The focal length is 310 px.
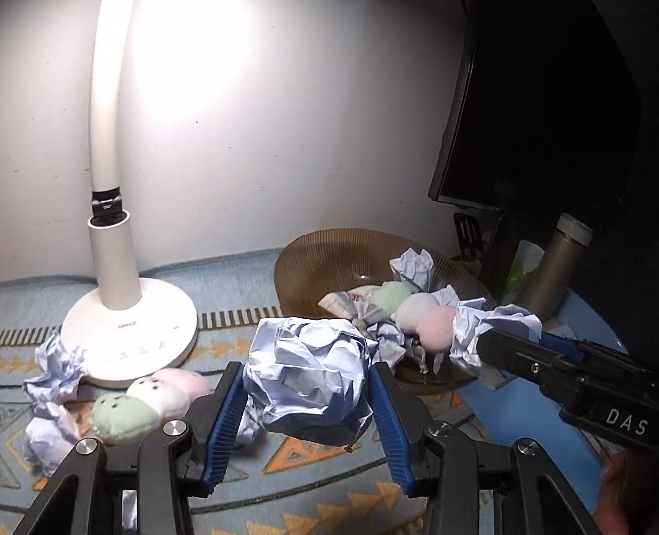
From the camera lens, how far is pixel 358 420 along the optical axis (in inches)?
4.32

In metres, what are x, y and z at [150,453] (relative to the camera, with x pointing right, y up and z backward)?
(-0.043, -0.045, -0.056)

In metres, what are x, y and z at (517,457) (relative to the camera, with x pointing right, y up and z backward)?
(0.051, -0.048, -0.058)

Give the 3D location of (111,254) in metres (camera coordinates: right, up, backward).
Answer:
(-0.212, 0.017, -0.249)

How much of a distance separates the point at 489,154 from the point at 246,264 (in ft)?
1.166

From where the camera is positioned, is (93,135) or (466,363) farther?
(93,135)

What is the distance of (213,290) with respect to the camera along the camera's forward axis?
1.214ft

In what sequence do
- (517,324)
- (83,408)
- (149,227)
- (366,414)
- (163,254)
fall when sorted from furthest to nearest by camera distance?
(163,254) → (149,227) → (83,408) → (517,324) → (366,414)

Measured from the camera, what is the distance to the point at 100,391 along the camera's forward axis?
0.685 ft

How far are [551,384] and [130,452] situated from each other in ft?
0.524

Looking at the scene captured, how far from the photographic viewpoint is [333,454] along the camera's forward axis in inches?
8.80

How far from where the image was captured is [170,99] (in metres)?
0.268

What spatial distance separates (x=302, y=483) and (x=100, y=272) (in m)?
0.278

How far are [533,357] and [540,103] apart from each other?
15.13 inches

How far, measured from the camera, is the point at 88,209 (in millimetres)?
281

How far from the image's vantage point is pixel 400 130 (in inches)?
15.91

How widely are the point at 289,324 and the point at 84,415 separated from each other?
0.746 ft

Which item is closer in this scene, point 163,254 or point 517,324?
point 517,324

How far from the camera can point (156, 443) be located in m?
0.061

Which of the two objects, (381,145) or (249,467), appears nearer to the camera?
(249,467)

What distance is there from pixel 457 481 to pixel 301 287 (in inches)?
13.03

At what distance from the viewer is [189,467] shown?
0.059m

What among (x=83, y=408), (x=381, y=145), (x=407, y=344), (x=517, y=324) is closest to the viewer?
(x=517, y=324)
